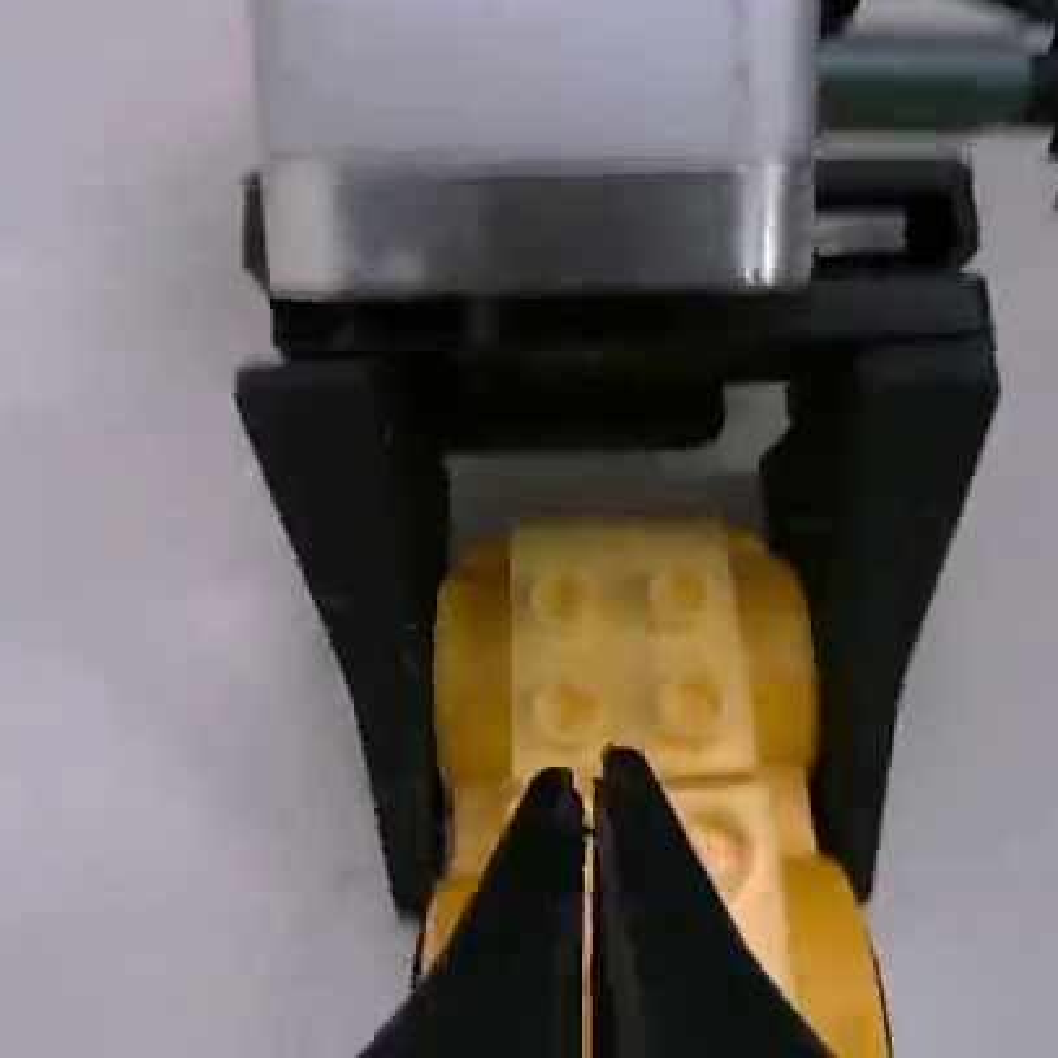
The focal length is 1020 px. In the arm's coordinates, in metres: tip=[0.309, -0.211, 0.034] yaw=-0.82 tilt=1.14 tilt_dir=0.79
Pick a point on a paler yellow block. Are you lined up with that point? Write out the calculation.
Paler yellow block: at (651, 635)
Spot straight below the gripper: (626, 982)
Error right in the image ≈ 0.007 m
Error up in the image ≈ 0.035 m
Image right, in the arm's axes = (cos(yaw), sin(yaw)) = (cos(-0.82), sin(-0.82)) = (0.682, -0.731)
Image up, in the arm's axes = (-sin(yaw), cos(yaw)) = (0.731, 0.682)
Move = error right × image right + error up × image up = 0.007 × (0.682, -0.731) + 0.035 × (0.731, 0.682) = (0.030, 0.019) m
New position = tip + move = (0.309, -0.211) + (0.030, 0.019) = (0.339, -0.192) m
Length of the move = √(0.030² + 0.019²) = 0.036 m
Lined up (within 0.02 m)? 0.036 ≥ 0.02, so no
